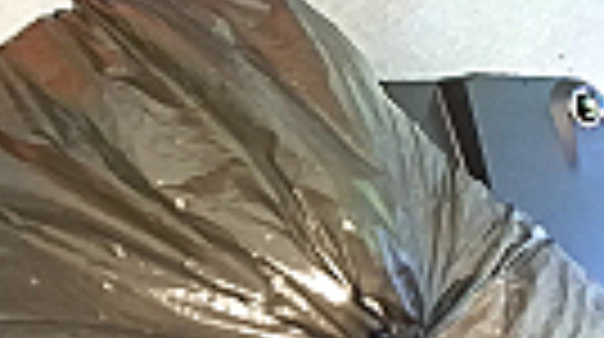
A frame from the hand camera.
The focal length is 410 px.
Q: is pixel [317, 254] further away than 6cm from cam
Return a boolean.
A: true
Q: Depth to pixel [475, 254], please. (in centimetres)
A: 14.4cm
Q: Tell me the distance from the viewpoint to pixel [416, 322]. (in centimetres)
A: 12.3cm
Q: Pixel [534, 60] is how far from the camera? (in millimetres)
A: 958mm
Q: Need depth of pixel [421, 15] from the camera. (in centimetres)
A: 90.1cm
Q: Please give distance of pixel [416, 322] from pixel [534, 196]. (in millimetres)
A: 465mm
